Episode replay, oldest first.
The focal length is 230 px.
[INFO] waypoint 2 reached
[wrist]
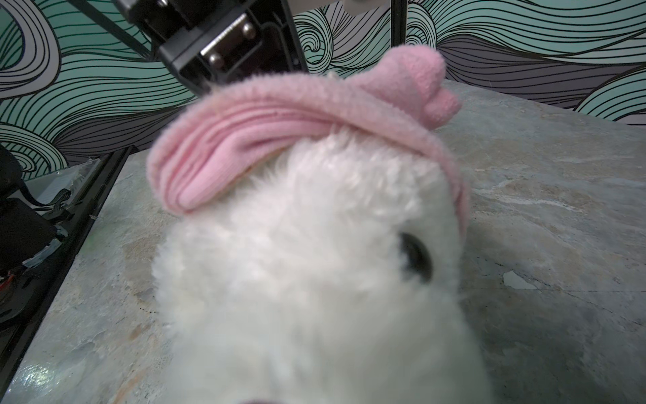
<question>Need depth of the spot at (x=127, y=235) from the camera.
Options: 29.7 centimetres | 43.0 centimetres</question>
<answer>29.7 centimetres</answer>
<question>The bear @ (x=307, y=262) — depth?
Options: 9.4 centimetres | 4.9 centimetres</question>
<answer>4.9 centimetres</answer>
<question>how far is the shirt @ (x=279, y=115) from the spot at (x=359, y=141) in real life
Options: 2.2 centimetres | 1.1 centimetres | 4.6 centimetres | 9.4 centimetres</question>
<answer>2.2 centimetres</answer>
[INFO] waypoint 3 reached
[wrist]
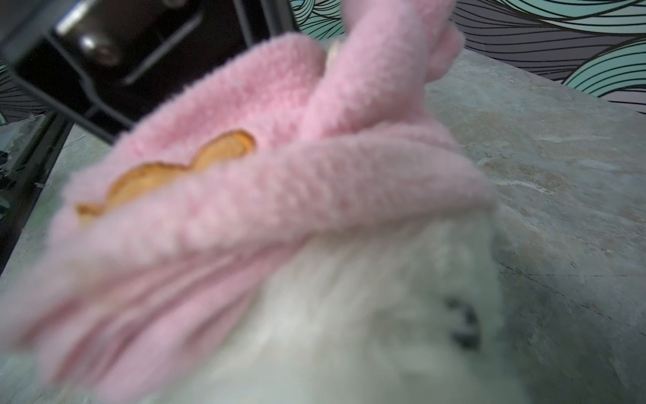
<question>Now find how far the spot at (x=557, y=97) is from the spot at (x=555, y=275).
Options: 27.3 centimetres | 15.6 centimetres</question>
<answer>27.3 centimetres</answer>
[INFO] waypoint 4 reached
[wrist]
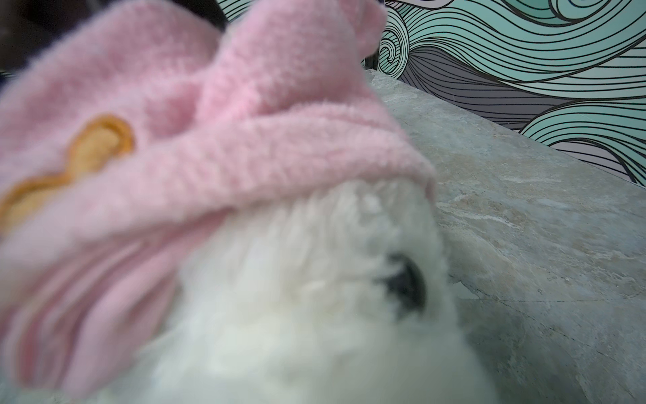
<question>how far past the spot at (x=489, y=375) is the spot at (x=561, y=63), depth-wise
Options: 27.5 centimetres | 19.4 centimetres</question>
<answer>19.4 centimetres</answer>
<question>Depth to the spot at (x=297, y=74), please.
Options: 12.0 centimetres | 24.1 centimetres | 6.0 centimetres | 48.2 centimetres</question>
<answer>6.0 centimetres</answer>
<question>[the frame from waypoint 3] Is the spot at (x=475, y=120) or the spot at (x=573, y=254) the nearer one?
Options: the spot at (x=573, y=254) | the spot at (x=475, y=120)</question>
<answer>the spot at (x=573, y=254)</answer>
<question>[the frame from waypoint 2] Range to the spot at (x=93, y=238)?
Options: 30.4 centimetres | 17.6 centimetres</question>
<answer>30.4 centimetres</answer>
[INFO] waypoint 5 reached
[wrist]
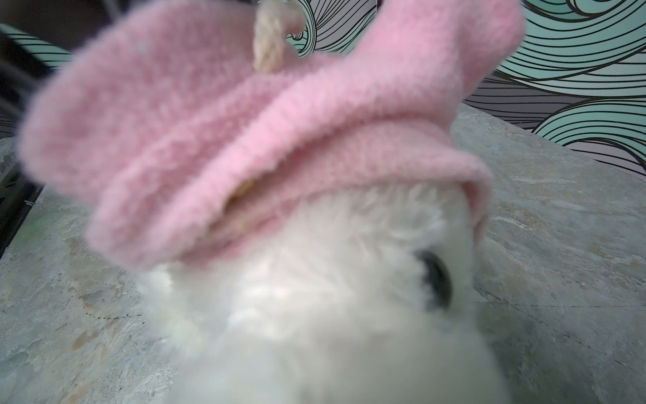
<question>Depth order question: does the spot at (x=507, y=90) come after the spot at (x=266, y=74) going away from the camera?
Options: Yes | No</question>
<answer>Yes</answer>
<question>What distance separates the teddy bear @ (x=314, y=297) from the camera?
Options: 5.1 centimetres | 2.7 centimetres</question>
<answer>5.1 centimetres</answer>
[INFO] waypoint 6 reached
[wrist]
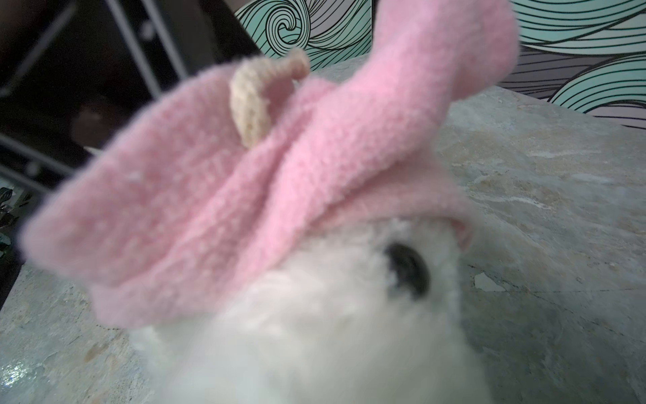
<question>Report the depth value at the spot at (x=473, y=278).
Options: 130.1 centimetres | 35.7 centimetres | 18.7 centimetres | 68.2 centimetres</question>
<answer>18.7 centimetres</answer>
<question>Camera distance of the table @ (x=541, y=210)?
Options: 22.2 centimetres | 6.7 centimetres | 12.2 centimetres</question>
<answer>22.2 centimetres</answer>
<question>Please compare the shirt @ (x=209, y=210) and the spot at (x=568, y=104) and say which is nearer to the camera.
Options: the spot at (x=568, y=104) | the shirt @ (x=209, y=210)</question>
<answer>the shirt @ (x=209, y=210)</answer>
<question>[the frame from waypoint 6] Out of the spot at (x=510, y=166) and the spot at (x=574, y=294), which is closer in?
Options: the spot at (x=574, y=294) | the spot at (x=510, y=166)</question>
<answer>the spot at (x=574, y=294)</answer>
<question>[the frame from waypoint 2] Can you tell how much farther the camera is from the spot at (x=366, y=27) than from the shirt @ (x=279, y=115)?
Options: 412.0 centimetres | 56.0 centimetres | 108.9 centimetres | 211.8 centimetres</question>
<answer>56.0 centimetres</answer>
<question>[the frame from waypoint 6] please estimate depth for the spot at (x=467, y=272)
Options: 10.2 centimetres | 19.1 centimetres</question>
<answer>19.1 centimetres</answer>
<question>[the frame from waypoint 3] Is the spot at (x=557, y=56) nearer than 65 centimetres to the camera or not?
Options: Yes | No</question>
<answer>Yes</answer>
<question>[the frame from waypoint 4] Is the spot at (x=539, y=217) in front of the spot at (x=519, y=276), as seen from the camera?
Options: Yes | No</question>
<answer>No</answer>
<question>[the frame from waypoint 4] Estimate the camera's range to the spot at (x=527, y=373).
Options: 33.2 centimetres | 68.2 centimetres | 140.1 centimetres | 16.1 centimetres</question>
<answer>16.1 centimetres</answer>
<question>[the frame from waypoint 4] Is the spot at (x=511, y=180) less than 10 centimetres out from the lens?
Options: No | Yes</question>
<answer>No</answer>
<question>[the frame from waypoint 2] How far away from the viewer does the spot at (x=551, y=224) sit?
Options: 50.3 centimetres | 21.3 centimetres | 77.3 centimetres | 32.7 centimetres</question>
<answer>21.3 centimetres</answer>
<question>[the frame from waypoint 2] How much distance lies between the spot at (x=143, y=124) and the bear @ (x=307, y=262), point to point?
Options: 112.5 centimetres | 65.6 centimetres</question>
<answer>65.6 centimetres</answer>
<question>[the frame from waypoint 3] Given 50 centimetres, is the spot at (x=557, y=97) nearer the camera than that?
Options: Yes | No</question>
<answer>Yes</answer>
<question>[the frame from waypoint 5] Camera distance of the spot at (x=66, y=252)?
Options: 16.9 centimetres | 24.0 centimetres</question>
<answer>24.0 centimetres</answer>
